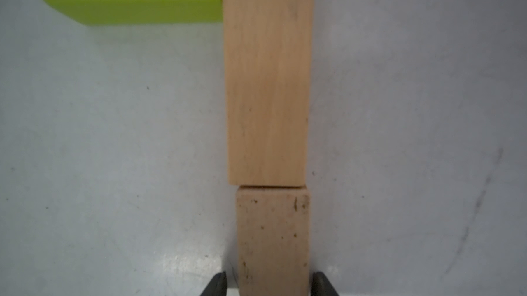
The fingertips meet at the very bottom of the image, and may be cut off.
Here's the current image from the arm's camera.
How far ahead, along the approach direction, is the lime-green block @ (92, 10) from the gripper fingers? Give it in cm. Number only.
2.3
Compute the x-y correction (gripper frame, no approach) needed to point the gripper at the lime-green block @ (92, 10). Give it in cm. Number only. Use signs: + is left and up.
[6.4, 10.5]
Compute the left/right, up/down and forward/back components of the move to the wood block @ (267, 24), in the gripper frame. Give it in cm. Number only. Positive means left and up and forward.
[0.1, 9.9, 1.4]
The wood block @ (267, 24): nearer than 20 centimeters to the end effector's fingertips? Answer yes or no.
Yes
